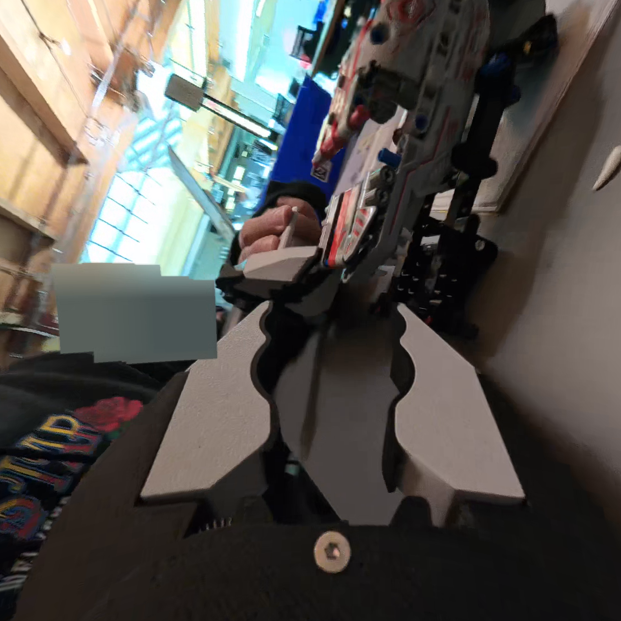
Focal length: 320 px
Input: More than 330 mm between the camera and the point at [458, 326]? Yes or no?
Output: no
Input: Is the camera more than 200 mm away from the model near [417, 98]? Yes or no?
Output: no
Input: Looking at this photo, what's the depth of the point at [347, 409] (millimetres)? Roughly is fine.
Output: roughly 236 mm
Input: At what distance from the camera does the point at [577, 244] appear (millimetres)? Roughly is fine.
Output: roughly 112 mm
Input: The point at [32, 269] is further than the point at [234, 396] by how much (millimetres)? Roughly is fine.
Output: roughly 4585 mm
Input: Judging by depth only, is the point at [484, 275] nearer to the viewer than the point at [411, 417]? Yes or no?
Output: no
